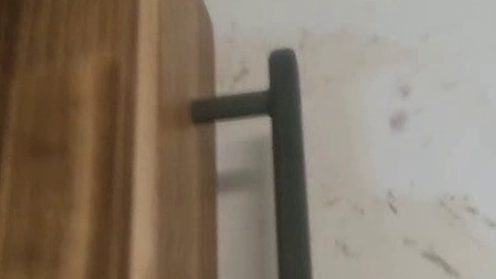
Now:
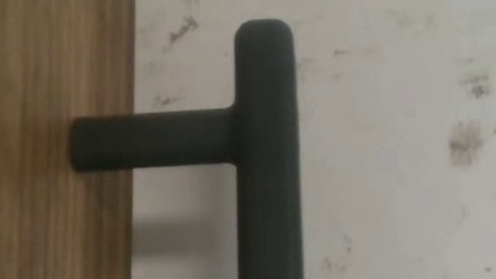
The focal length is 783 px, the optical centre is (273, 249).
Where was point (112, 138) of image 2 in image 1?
[210, 106]
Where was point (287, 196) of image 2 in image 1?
[295, 126]
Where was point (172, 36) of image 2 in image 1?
[234, 76]
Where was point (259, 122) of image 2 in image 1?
[280, 94]
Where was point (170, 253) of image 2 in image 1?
[237, 188]
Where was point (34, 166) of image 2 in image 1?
[179, 112]
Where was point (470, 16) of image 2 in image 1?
[400, 53]
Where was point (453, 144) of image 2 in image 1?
[392, 120]
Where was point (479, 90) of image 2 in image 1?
[406, 91]
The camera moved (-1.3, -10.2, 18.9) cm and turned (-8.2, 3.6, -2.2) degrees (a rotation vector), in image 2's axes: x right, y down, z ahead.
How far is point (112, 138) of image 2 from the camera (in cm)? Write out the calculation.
In image 1: (210, 106)
Lens distortion: small
With the camera's turn undone = (210, 106) rotated by (8.2, -3.6, 2.2) degrees = (165, -19)
Parallax in y = -19 - 138 = -157 px
Pixels from centre = -19 - 249 = -268 px
Depth = (focal length * move down - pixels from centre * move ahead) / parallax = (783 * (-10.2) - (-268) * 18.9) / (-157) = (-7986.6 - (-5065.2)) / (-157) = -2921.4 / (-157) = 18.6 cm
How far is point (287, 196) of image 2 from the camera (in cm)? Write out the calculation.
In image 1: (295, 126)
Lens distortion: small
With the camera's turn undone = (295, 126) rotated by (8.2, -3.6, 2.2) degrees = (253, 8)
Parallax in y = 8 - 196 = -188 px
Pixels from centre = 8 - 249 = -241 px
Depth = (focal length * move down - pixels from centre * move ahead) / parallax = (783 * (-10.2) - (-241) * 18.9) / (-188) = (-7986.6 - (-4554.9)) / (-188) = -3431.7 / (-188) = 18.3 cm
